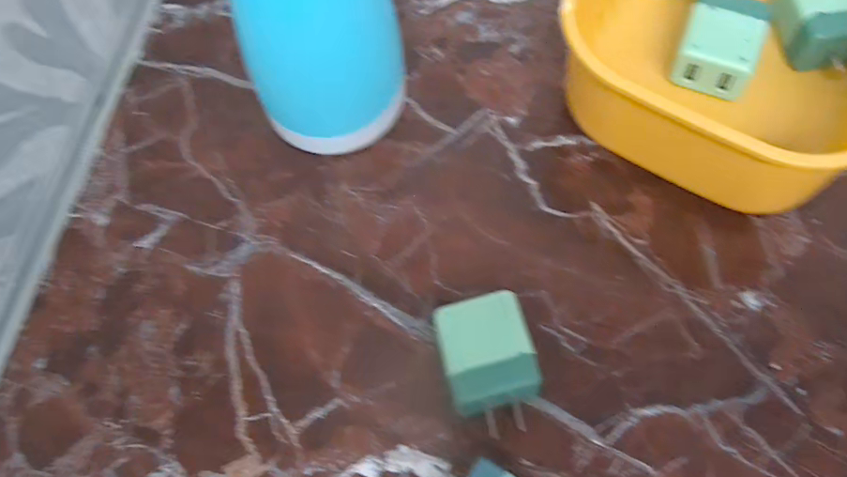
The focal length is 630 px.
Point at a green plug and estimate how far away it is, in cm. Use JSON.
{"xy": [727, 24], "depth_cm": 33.6}
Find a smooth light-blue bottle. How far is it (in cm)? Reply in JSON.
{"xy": [314, 17], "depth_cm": 28.2}
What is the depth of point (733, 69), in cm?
33.1
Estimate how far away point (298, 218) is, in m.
0.35
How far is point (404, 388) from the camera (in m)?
0.31
